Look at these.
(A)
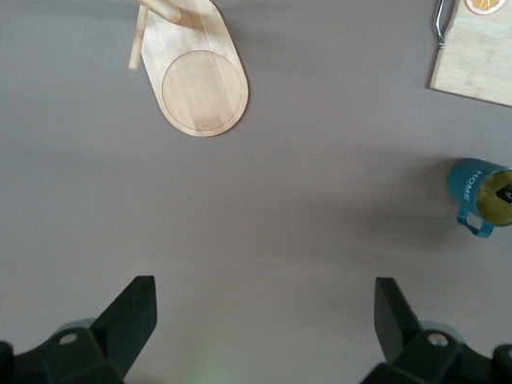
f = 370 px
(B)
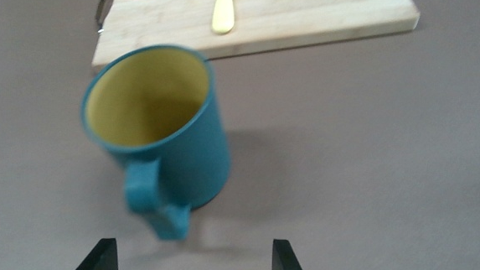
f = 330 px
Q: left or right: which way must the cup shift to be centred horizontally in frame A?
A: Left.
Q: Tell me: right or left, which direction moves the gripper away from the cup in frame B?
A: Right.
